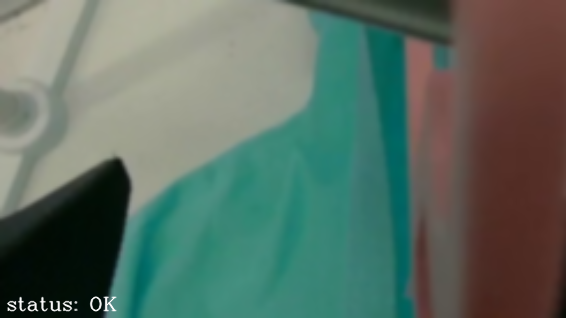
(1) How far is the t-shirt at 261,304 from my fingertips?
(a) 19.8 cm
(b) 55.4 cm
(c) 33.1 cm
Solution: c
